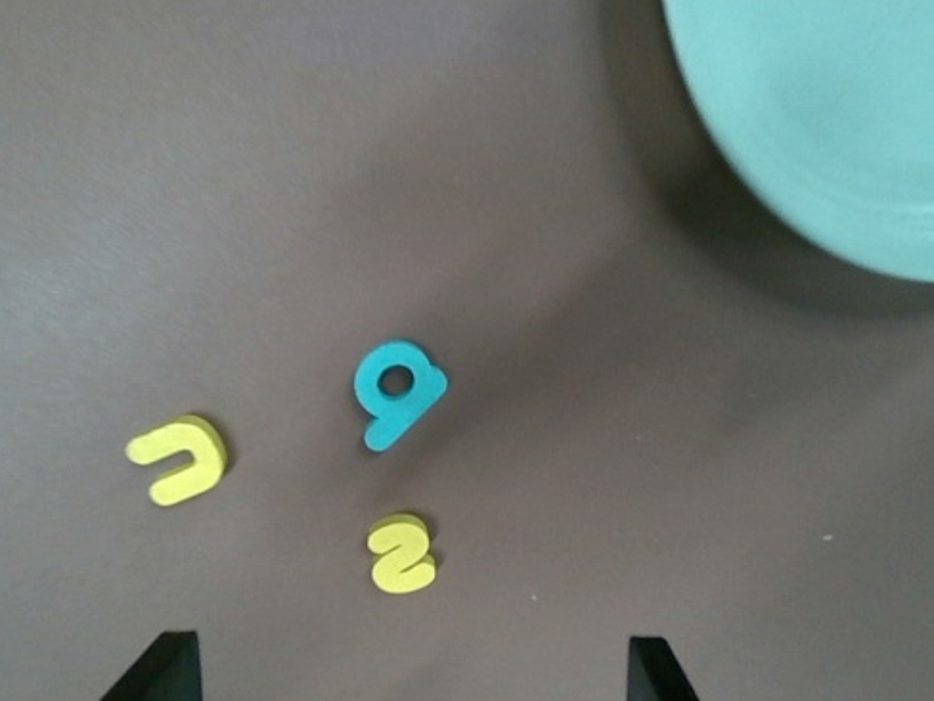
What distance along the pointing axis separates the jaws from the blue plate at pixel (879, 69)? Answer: Looks like 70 mm.
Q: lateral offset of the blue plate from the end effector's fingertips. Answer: Just about 133 mm to the right.
